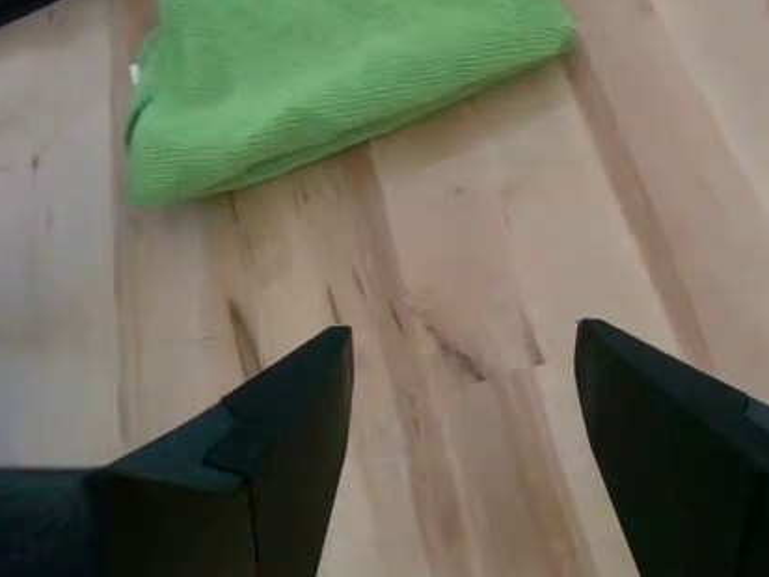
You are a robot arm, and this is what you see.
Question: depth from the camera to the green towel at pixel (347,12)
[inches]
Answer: About 11.1 in

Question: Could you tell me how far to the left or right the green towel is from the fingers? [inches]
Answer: Left 1.7 in

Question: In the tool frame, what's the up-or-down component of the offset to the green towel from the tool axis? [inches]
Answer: Up 2.5 in

